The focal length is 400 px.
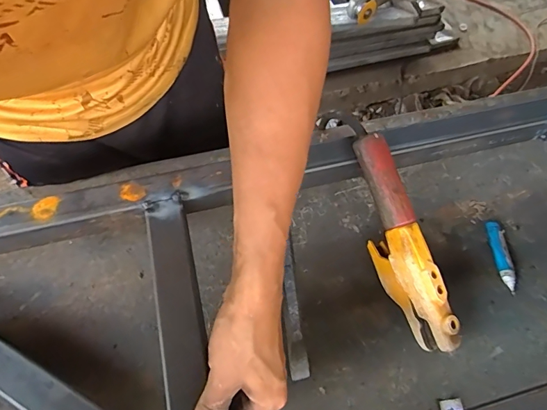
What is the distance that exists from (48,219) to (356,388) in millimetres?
375

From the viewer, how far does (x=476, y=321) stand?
18.60 inches

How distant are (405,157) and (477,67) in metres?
1.335

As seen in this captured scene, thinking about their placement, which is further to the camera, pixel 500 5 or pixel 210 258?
pixel 500 5

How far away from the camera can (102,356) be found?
0.452m

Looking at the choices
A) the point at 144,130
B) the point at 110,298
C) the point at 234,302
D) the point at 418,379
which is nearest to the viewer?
the point at 234,302

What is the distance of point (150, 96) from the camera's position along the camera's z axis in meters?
0.499

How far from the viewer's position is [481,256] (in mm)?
511

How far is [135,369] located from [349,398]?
0.767ft

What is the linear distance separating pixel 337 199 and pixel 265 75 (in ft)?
0.985

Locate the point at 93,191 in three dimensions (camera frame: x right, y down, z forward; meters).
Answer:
(-0.197, -0.015, 0.447)

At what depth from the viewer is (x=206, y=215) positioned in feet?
1.752

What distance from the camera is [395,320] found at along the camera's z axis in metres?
0.469

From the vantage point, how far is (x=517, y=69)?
5.308 feet

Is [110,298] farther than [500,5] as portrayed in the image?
No

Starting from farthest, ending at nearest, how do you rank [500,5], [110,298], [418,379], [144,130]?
[500,5], [144,130], [110,298], [418,379]

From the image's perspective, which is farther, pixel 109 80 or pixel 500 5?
pixel 500 5

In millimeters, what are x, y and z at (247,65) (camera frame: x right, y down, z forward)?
(-19, -101, 293)

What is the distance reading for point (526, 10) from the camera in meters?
1.728

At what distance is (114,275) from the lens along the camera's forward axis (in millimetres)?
502

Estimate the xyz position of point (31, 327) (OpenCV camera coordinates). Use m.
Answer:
(-0.274, 0.139, 0.465)

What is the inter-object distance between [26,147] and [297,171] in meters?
0.367

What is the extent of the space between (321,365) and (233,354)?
17.9cm
